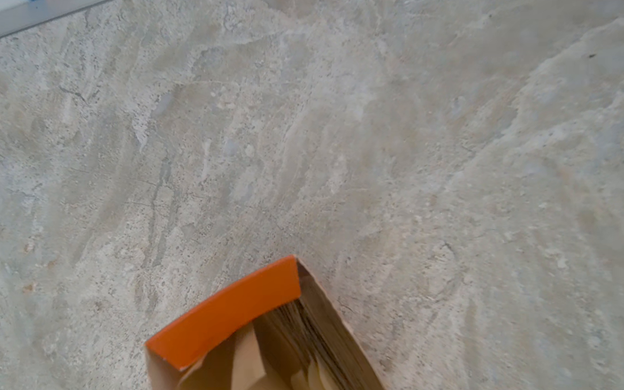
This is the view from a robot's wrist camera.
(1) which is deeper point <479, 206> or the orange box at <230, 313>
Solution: point <479, 206>
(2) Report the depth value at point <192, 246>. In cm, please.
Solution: 23.6 cm
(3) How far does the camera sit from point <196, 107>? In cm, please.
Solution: 25.4 cm
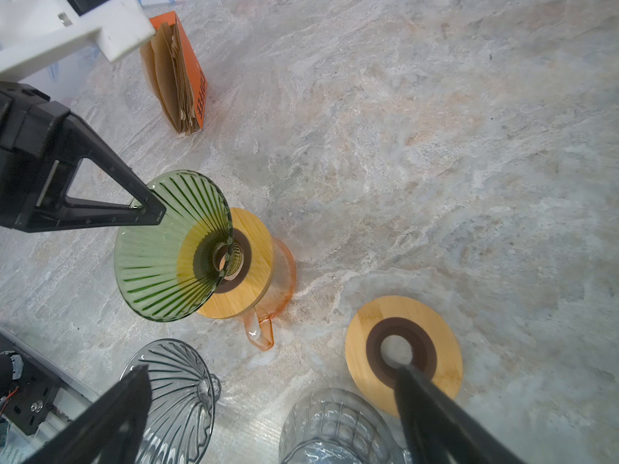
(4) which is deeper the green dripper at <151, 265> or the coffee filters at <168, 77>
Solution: the coffee filters
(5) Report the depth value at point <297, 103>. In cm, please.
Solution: 41.0 cm
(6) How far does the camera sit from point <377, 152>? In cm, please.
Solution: 36.0 cm
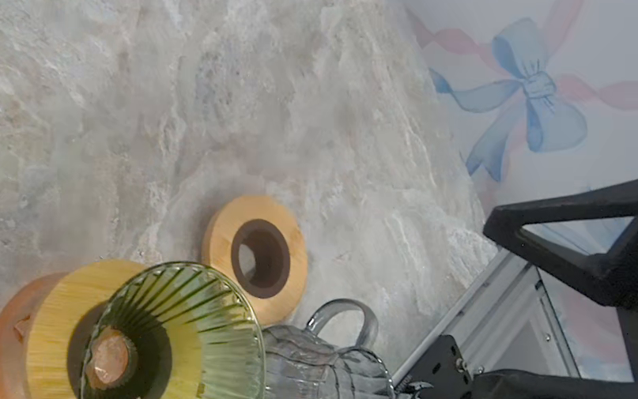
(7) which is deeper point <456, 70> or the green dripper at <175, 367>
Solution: point <456, 70>
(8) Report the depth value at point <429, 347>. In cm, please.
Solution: 59.5 cm
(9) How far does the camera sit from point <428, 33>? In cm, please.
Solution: 74.1 cm
